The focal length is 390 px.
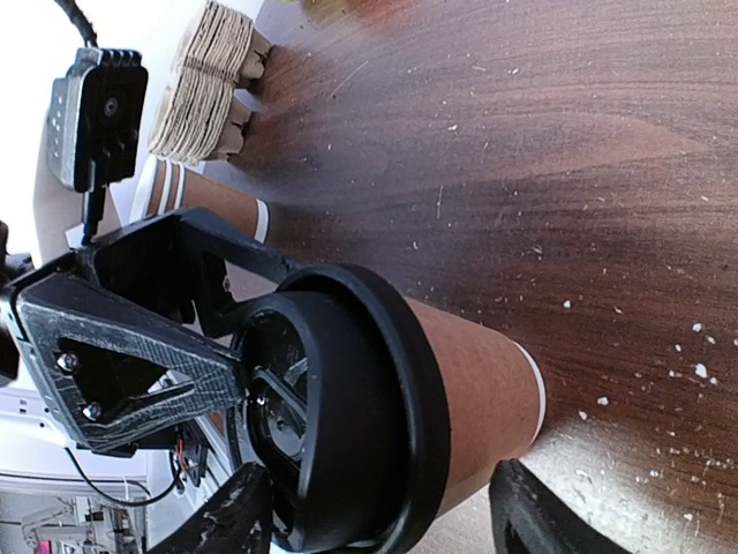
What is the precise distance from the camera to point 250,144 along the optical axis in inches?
16.86

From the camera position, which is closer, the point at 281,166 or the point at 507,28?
the point at 507,28

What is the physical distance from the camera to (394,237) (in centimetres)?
22.6

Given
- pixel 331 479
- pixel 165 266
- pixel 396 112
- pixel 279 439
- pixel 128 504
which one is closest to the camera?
pixel 331 479

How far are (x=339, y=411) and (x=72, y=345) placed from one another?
0.316 feet

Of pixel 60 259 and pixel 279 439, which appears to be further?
pixel 60 259

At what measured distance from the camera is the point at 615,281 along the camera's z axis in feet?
0.434

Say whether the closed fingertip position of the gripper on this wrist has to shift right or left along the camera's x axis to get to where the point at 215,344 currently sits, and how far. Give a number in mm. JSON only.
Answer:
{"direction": "left", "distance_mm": 46}

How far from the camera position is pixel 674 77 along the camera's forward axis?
0.117 m

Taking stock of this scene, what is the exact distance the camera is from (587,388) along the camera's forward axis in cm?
13.3

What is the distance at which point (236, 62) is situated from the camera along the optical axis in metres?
0.414

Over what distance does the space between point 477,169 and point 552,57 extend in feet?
0.239

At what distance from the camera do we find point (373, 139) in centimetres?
25.7

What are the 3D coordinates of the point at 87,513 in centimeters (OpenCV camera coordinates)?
(-94.7, 78.8, 87.9)

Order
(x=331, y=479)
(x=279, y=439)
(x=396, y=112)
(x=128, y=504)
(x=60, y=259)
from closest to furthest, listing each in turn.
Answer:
(x=331, y=479) → (x=279, y=439) → (x=60, y=259) → (x=396, y=112) → (x=128, y=504)

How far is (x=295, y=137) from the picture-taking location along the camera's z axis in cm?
34.3

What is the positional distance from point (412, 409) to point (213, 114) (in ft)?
1.388

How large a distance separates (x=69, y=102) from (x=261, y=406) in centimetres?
12.2

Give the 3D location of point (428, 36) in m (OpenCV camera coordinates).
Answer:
(0.037, -0.163, 0.234)

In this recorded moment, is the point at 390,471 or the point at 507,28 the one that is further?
the point at 507,28

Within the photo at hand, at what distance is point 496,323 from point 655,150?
10.3 centimetres

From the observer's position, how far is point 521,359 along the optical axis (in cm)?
14.3

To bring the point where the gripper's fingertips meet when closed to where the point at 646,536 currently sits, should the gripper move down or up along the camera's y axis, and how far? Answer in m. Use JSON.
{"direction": "down", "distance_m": 0.043}

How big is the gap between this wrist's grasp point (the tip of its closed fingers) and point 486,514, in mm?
94

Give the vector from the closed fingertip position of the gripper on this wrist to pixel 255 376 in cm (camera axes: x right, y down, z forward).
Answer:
(-3.7, -2.4, 1.7)

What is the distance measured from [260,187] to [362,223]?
7.06 inches

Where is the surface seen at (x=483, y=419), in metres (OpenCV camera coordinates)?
(0.030, 0.040, 0.100)
